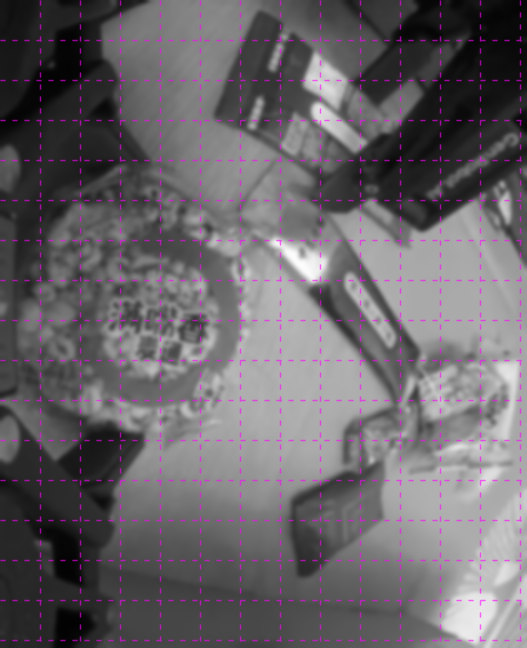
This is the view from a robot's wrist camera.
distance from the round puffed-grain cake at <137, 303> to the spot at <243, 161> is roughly 10.3 cm
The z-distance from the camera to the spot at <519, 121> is 9.2 cm.
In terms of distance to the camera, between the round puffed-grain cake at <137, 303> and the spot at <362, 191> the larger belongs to the spot at <362, 191>.
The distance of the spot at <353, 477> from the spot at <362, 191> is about 15.6 cm.
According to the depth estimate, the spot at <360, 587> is 27.6 cm from the camera.
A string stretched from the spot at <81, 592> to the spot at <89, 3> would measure 11.4 cm.
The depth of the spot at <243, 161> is 18.4 cm.
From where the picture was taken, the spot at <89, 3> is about 6.8 cm away.
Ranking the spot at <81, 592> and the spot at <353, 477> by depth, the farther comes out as the spot at <353, 477>.
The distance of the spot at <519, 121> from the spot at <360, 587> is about 29.7 cm.
